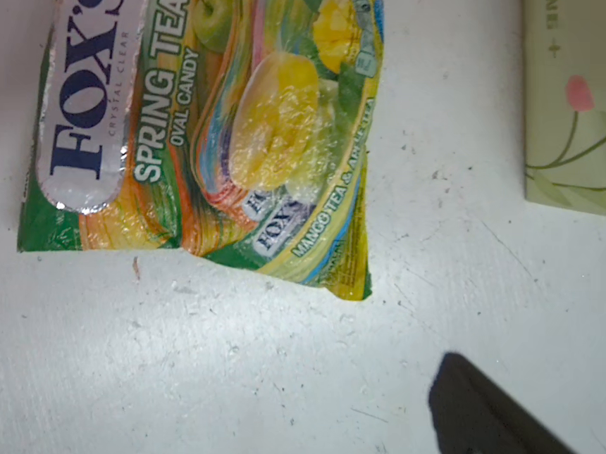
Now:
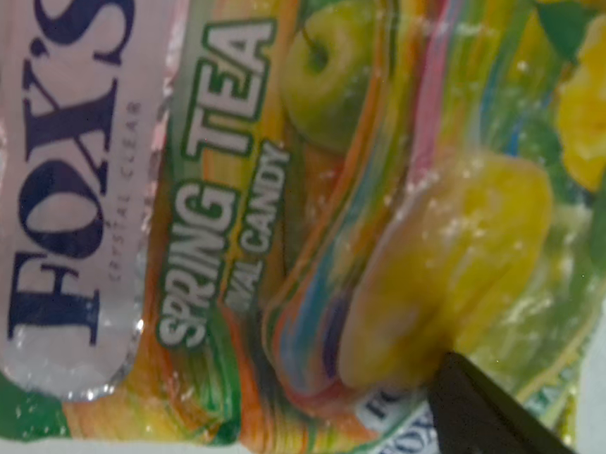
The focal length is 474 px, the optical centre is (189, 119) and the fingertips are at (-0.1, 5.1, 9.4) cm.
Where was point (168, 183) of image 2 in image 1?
[141, 71]
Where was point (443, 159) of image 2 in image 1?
[266, 54]
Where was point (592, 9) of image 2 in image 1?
out of view
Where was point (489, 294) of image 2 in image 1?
[298, 124]
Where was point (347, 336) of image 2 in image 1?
[232, 149]
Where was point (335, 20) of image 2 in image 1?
out of view
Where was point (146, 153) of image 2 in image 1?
[131, 57]
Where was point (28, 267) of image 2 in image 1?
[62, 134]
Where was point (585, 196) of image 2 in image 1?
[333, 75]
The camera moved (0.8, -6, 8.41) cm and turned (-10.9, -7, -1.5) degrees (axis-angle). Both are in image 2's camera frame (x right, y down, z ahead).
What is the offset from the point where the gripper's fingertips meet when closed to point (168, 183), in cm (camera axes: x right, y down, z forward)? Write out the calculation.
In image 1: (141, 71)
Lens distortion: small
Corrected for the turn = (141, 71) rotated by (10.9, 7, 1.5) degrees = (201, -23)
Disparity in y = -23 - 183 = -206 px
Pixels from centre = -23 - 119 = -142 px
Depth = (focal length * move down - pixels from centre * move ahead) / disparity = (474 * (-6) - (-142) * 8.41) / (-206) = (-2844 - (-1194.22)) / (-206) = -1649.78 / (-206) = 8.0 cm
Right of the camera = (x - centre x) * depth / focal length = (168 - 189) * 8.0 / 474 = -0.4 cm
Down from the camera = (y - centre y) * depth / focal length = (183 - 119) * 8.0 / 474 = 1.1 cm
Offset = (right, down, depth) - fingertips = (-0.4, 1.1, 8.0) - (-0.1, 5.1, 9.4) = (-0.3, -4.0, -1.4) cm
If I closed now, would that point be between the fingertips? no
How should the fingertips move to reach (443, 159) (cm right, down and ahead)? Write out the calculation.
In image 1: (266, 54)
Lens distortion: small
Corrected for the turn = (266, 54) rotated by (10.9, 7, 1.5) degrees = (335, -42)
Disparity in y = -42 - 159 = -201 px
Pixels from centre = -42 - 119 = -161 px
Depth = (focal length * move down - pixels from centre * move ahead) / disparity = (474 * (-6) - (-161) * 8.41) / (-201) = (-2844 - (-1354.01)) / (-201) = -1489.99 / (-201) = 7.4 cm
Right of the camera = (x - centre x) * depth / focal length = (443 - 189) * 7.4 / 474 = 4.0 cm
Down from the camera = (y - centre y) * depth / focal length = (159 - 119) * 7.4 / 474 = 0.6 cm
Offset = (right, down, depth) - fingertips = (4.0, 0.6, 7.4) - (-0.1, 5.1, 9.4) = (4.1, -4.5, -2.0) cm
If I closed now, would that point be between the fingertips? no
